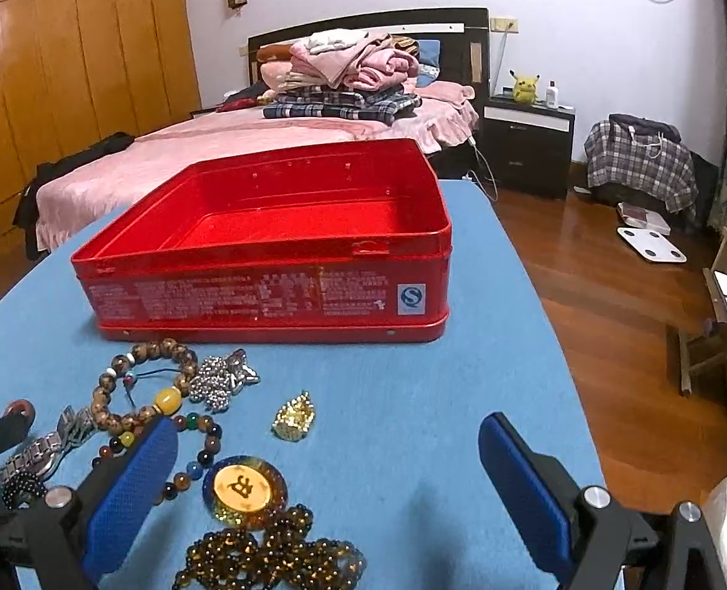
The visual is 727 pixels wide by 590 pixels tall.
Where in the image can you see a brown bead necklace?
(265, 567)

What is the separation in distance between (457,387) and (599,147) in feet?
6.64

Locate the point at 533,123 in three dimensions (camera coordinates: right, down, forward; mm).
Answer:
(869, -869, 1661)

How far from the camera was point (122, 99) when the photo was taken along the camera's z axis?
2.56 meters

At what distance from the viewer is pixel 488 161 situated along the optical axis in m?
1.89

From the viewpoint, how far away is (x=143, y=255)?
7.72 inches

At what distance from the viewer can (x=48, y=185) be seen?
3.996 feet

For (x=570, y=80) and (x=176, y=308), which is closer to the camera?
(x=176, y=308)

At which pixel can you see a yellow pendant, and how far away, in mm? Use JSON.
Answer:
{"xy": [244, 490], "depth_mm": 140}

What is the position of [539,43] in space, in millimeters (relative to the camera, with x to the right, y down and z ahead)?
(1039, -1450, 1684)

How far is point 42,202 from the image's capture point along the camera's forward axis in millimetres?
1221

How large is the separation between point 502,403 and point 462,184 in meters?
0.36

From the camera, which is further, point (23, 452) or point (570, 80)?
point (570, 80)

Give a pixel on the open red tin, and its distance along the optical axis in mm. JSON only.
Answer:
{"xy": [265, 287], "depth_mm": 205}

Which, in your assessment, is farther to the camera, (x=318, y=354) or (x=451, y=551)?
(x=318, y=354)

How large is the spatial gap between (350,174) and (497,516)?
0.35m

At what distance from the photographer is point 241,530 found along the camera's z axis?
0.410 ft

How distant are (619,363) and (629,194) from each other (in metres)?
1.29

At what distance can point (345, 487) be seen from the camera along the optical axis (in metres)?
0.15

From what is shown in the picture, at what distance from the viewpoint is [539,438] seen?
0.16 metres
